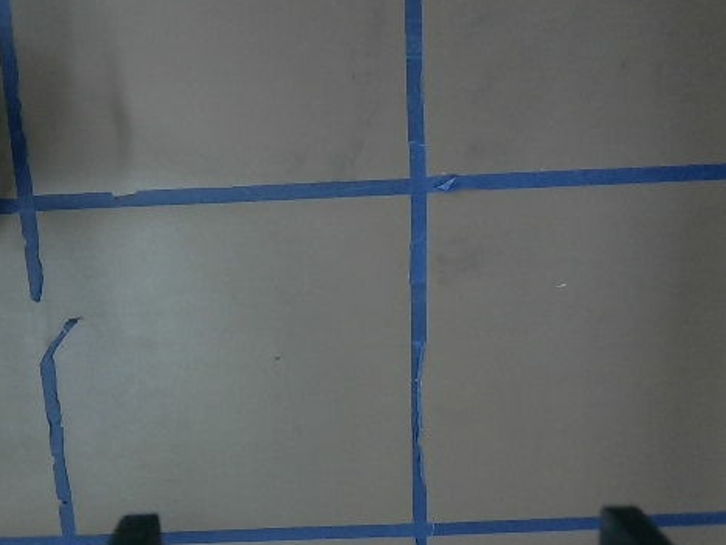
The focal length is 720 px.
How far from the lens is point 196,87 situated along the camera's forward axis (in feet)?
1.40

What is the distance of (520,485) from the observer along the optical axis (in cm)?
50.0

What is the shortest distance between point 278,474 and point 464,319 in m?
0.17

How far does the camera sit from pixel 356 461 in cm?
49.1

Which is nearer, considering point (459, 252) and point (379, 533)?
point (459, 252)

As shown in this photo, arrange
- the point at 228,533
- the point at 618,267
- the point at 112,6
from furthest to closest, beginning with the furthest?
the point at 228,533
the point at 618,267
the point at 112,6

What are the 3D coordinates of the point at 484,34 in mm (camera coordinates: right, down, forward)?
(72, -140, 429)

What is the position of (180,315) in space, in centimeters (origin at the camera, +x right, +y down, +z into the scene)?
(-11.8, 2.8, 46.1)

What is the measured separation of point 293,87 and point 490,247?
0.517 ft

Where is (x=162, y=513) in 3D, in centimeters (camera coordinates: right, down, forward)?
(-13.9, 16.7, 49.4)

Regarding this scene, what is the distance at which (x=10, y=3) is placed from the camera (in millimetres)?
411

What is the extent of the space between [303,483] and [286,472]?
0.56 inches

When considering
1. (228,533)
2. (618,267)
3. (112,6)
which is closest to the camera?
(112,6)

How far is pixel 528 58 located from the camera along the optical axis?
1.421 ft

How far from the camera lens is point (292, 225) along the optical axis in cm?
45.1

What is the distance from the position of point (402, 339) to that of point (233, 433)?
131mm

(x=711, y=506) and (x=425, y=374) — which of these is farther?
(x=711, y=506)

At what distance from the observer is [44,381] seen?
0.47m

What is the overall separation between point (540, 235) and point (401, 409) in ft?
0.48

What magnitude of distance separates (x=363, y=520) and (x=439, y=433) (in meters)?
0.08

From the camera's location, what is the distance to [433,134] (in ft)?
1.45

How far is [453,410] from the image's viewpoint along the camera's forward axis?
485 millimetres

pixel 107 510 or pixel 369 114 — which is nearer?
pixel 369 114
